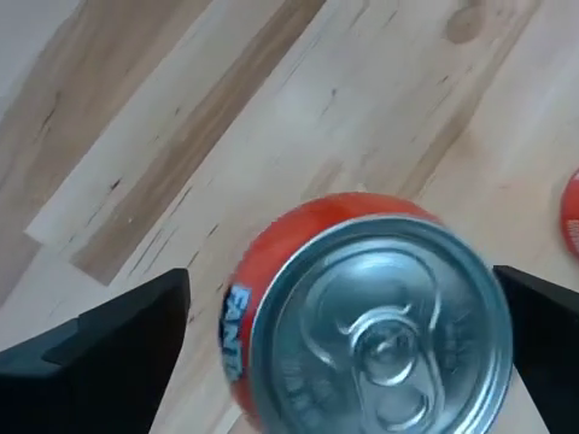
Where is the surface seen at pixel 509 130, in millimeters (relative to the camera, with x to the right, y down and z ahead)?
(122, -48, 212)

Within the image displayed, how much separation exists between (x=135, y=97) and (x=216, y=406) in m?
0.155

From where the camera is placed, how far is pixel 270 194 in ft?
0.642

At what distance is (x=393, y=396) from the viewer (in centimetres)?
8.0

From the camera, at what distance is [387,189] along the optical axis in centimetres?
20.3

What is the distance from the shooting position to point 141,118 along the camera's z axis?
0.188 meters

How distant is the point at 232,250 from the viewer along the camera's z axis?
0.633 feet

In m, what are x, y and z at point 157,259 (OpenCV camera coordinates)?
(-0.063, 0.021, 0.189)

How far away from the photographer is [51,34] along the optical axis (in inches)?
7.19

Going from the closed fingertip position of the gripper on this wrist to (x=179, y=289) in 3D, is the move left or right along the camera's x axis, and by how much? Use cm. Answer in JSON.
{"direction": "left", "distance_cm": 4.2}

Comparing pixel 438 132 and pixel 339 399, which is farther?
pixel 438 132

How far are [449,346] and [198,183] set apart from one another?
141mm

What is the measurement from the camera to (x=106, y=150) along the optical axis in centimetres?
18.6

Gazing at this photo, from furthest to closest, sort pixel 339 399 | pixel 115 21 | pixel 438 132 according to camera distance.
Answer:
pixel 438 132 → pixel 115 21 → pixel 339 399

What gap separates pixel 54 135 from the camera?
18.3cm

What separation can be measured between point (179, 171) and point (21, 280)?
0.086 m

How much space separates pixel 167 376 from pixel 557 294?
0.300 feet

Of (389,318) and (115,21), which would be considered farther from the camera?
(115,21)

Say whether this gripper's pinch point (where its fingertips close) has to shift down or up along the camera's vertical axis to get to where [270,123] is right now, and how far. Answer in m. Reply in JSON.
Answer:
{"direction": "up", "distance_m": 0.067}

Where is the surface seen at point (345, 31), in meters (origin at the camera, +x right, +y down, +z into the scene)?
(0.029, -0.096, 0.201)

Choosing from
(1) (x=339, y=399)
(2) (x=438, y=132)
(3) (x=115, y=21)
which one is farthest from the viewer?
(2) (x=438, y=132)

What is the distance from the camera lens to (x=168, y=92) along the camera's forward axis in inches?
7.46

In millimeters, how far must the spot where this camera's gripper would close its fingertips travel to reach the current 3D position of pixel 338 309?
30

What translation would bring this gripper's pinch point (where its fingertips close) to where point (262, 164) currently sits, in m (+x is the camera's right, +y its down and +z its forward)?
(-0.027, -0.046, 0.086)

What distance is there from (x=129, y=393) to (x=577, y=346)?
8.9cm

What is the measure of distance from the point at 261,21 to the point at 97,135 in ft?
0.318

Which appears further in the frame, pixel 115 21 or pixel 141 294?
pixel 115 21
